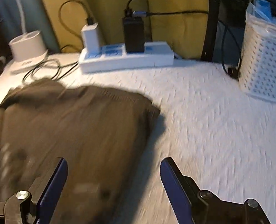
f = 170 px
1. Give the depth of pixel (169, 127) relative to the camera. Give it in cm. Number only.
21.9
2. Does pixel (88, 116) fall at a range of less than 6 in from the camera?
No
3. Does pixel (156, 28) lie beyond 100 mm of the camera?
Yes
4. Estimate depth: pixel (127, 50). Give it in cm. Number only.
31.4
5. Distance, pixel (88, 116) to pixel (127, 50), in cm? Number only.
17.0
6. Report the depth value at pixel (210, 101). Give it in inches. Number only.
9.9
